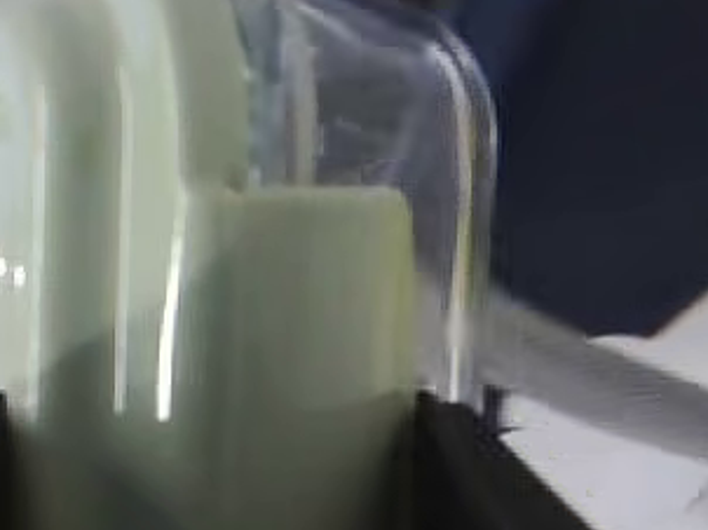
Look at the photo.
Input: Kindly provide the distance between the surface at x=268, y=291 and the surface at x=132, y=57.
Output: about 0.024 metres
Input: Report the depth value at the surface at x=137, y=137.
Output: about 0.097 metres
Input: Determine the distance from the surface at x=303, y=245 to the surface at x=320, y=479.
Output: about 0.020 metres
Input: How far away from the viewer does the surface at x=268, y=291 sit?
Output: about 0.095 metres
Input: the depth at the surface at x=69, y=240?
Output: about 0.099 metres
